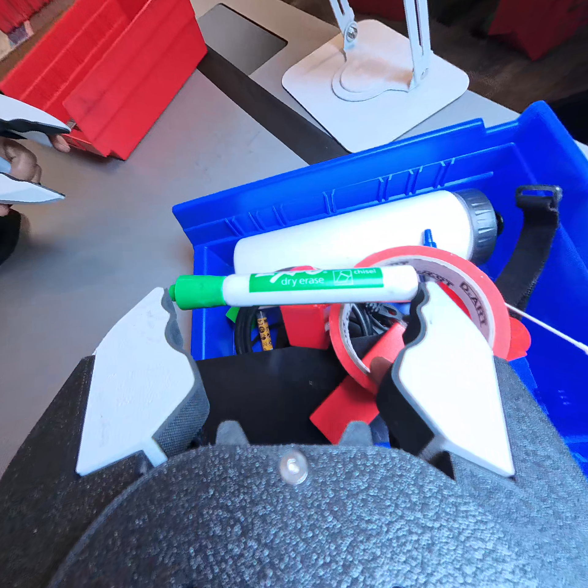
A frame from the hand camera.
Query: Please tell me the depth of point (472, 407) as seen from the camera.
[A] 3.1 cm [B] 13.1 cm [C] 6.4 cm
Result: [C]
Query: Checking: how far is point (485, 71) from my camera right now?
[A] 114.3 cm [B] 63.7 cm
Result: [A]
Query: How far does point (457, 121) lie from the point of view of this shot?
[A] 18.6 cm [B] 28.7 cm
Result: [B]
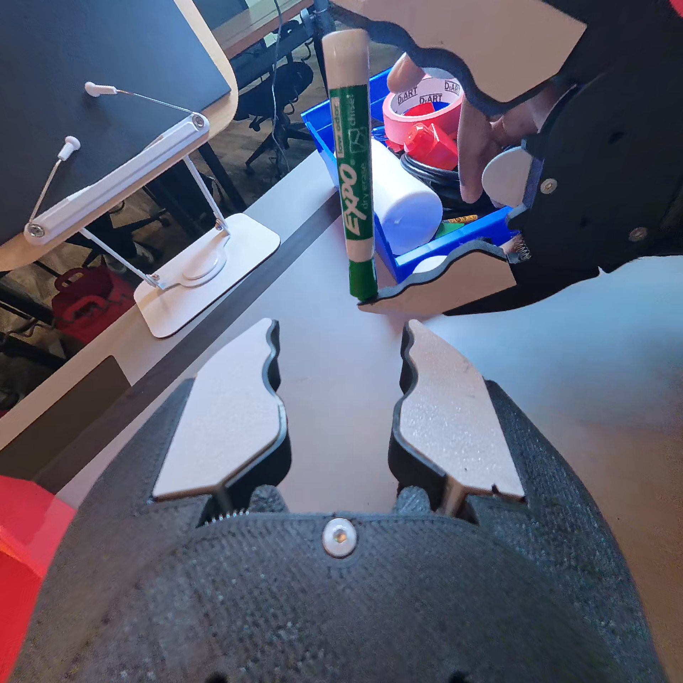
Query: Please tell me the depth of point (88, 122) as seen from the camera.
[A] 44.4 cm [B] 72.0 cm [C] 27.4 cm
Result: [C]
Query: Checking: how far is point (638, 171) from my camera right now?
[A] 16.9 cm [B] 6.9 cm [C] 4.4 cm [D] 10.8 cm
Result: [D]
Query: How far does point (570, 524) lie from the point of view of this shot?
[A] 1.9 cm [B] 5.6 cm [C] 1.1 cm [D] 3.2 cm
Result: [B]
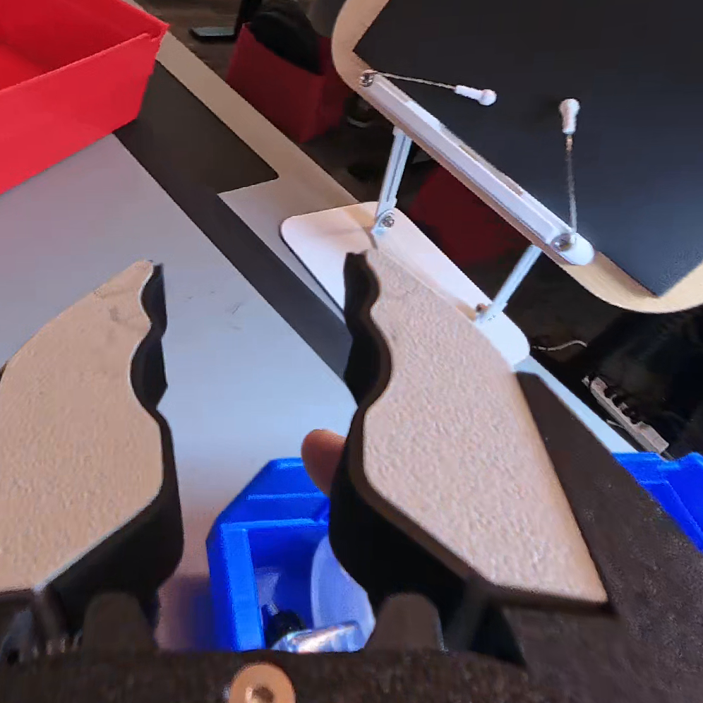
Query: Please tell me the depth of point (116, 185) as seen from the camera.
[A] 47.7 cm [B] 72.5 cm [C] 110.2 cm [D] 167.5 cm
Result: [A]
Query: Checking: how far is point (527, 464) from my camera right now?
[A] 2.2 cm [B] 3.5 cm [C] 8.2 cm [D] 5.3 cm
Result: [C]
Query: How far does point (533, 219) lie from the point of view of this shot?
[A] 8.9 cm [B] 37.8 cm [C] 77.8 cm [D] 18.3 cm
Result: [B]
